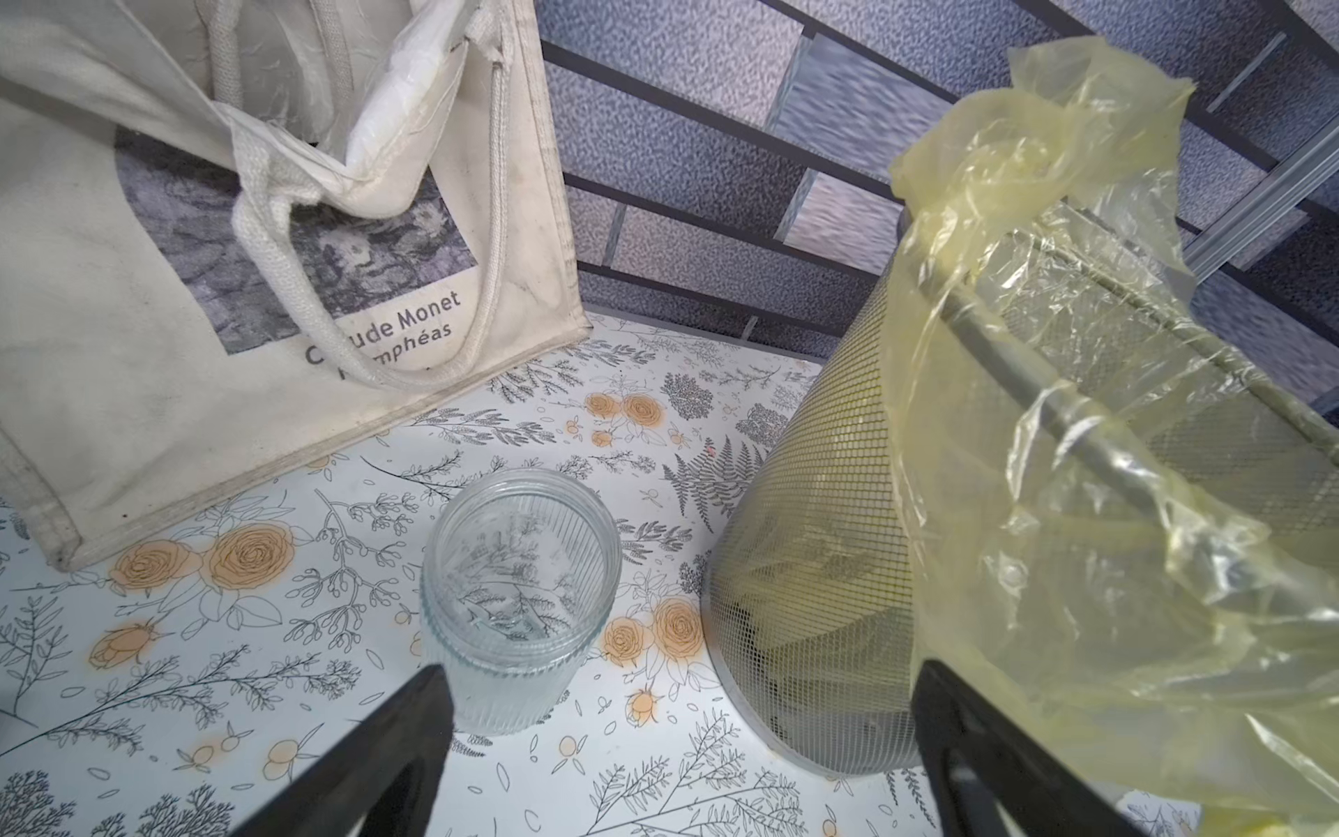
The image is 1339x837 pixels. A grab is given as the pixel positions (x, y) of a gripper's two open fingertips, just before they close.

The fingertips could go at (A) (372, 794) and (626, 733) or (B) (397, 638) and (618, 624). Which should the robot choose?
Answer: B

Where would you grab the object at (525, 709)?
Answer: [[415, 561], [616, 608]]

